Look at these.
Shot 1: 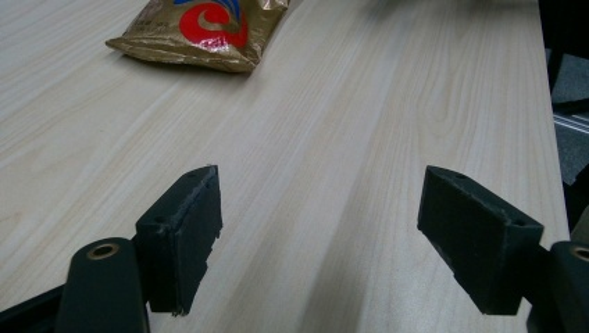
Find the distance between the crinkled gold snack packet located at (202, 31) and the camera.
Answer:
18.6 cm, roughly.
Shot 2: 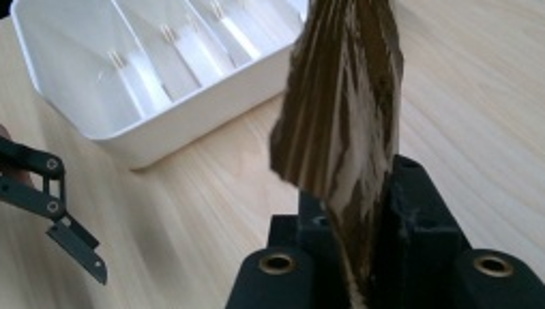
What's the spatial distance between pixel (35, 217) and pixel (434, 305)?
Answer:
Just about 34.2 cm.
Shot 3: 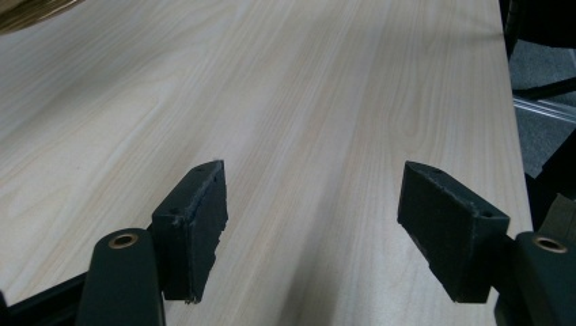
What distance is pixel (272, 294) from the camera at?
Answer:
13.1 cm or so.
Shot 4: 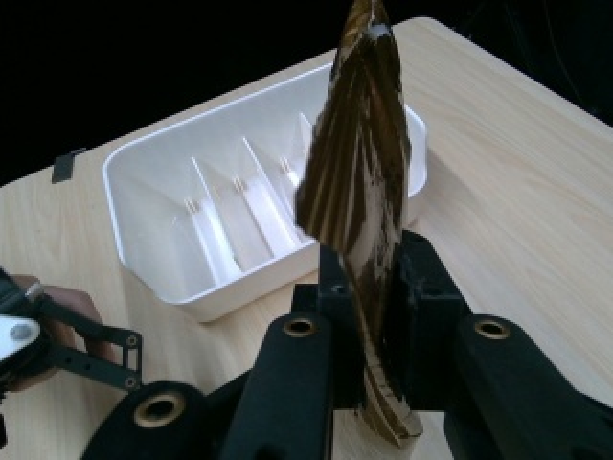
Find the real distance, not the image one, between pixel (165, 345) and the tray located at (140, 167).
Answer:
My estimate is 15.1 cm.
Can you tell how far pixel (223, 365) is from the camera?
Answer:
Looks like 31.8 cm.
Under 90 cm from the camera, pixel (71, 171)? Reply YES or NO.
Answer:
YES
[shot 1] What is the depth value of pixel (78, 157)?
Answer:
Somewhere near 15.2 cm.
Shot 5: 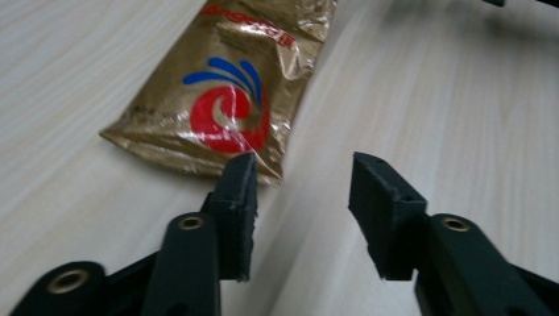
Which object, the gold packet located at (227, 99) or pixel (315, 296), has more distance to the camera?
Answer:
The gold packet located at (227, 99) is the farther one.
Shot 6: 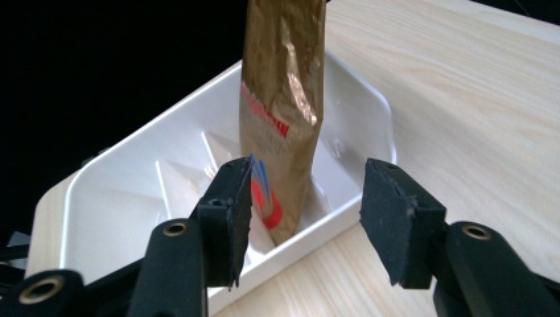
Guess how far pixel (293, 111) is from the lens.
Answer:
16.7 cm from the camera.
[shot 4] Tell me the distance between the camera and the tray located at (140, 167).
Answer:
36.3 cm.
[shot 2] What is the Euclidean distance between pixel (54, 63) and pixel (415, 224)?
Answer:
About 34.6 cm apart.
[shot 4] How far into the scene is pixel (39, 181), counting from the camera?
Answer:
It's about 49.4 cm away.
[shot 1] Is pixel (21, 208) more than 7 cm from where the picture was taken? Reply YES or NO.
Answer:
YES
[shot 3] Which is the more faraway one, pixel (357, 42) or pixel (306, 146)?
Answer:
That would be pixel (357, 42).
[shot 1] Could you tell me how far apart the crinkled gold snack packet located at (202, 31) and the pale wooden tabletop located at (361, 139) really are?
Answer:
Approximately 11.9 cm.
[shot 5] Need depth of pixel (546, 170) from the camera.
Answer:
The depth is 18.1 cm.
